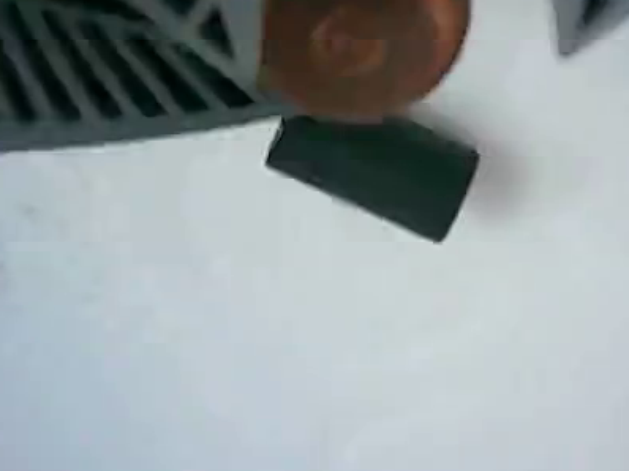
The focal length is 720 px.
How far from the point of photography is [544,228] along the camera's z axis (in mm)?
301

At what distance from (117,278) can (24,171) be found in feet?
0.171

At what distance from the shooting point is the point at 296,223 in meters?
0.271

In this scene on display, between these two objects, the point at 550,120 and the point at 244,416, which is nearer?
the point at 244,416

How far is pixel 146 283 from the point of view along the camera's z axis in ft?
0.807

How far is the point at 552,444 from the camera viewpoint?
0.261 m

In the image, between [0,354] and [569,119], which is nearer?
[0,354]

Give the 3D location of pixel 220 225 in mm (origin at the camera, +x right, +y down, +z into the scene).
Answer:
(-34, -4, 262)

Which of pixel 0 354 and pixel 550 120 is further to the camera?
pixel 550 120

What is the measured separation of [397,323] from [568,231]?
0.091m

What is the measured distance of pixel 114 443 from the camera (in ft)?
0.730

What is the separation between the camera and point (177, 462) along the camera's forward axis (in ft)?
0.738

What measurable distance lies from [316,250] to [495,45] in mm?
147

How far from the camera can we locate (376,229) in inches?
10.99

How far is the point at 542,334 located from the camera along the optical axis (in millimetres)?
279

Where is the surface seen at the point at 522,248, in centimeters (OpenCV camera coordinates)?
(8.3, 0.5, 29.3)

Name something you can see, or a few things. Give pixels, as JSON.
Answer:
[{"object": "sleeve", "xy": [373, 173]}, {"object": "bolt", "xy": [362, 8]}]

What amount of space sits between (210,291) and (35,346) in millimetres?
59
